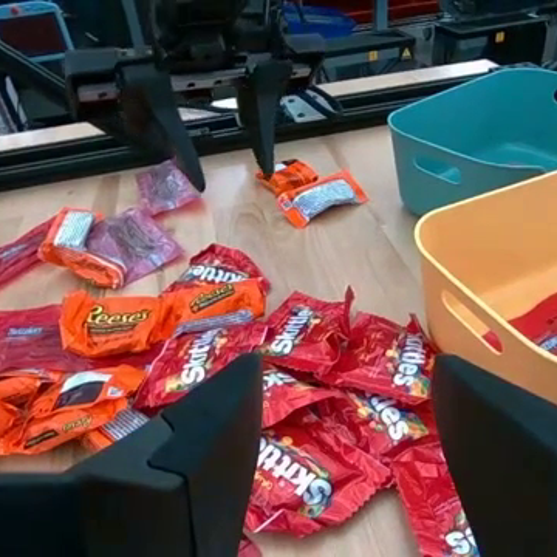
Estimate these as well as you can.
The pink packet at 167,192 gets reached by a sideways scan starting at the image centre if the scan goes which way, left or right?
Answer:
Left.
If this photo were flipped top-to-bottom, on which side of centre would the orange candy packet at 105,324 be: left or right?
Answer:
Left.
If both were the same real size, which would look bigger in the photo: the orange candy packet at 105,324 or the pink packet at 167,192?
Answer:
The orange candy packet.
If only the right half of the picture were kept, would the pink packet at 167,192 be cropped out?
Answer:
Yes.
